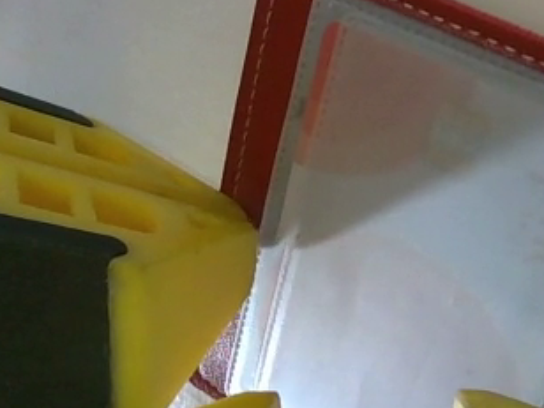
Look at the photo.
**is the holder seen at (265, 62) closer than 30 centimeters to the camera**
yes

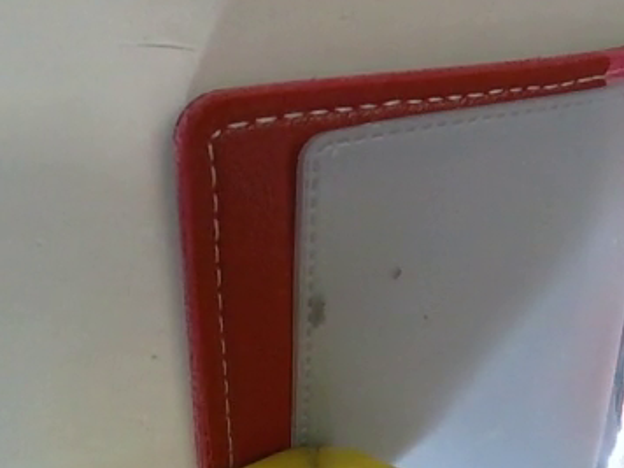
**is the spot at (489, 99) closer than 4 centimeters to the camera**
no

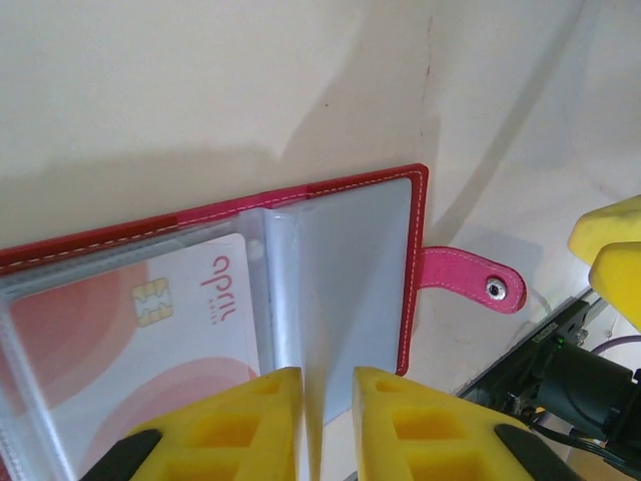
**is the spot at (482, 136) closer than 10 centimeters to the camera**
no

